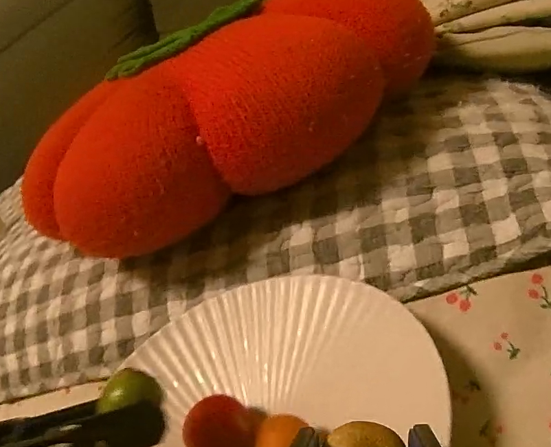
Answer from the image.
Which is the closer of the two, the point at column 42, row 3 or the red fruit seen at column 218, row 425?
red fruit seen at column 218, row 425
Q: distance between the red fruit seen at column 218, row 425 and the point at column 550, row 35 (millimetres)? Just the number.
375
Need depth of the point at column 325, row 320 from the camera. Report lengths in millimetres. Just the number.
263
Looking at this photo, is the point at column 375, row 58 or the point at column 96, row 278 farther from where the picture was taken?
point at column 96, row 278
